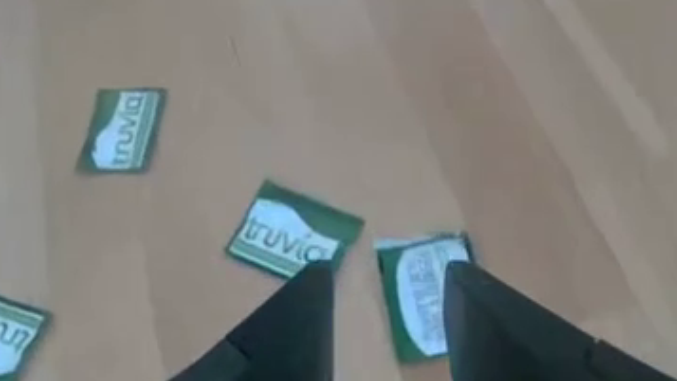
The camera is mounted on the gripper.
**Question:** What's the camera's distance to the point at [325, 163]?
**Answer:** 11.2 inches.

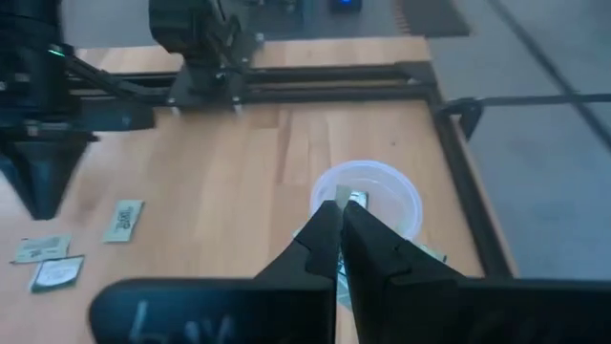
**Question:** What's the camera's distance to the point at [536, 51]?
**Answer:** 78.2 inches.

